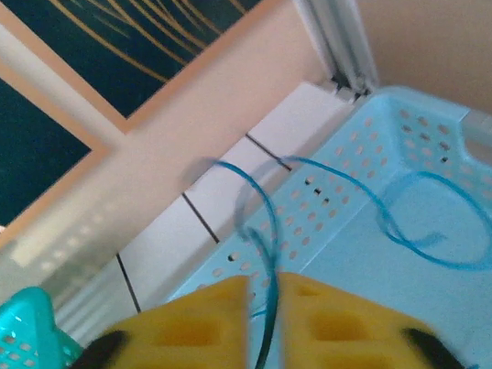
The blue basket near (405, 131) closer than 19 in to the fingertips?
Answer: Yes
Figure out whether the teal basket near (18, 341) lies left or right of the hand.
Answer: Left
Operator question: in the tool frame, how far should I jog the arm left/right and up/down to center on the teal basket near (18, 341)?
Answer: 0.18 m to the left, then 0.18 m down
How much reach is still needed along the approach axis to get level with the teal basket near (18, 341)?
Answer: 0.12 m
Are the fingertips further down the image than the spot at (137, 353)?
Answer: No
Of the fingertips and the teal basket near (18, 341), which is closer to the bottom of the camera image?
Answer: The teal basket near (18, 341)
